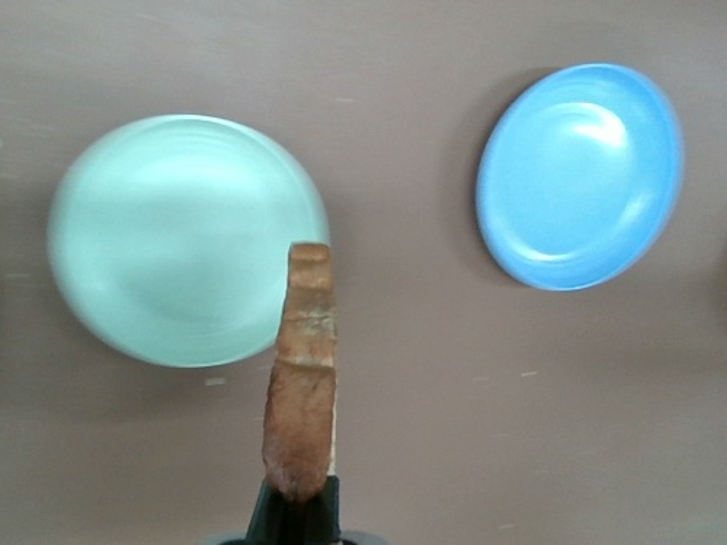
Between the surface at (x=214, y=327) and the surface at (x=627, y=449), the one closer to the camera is the surface at (x=214, y=327).
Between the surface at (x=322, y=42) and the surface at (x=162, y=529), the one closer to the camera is the surface at (x=322, y=42).
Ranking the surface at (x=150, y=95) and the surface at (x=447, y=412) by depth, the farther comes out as the surface at (x=447, y=412).
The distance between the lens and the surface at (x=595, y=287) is 0.58 meters.
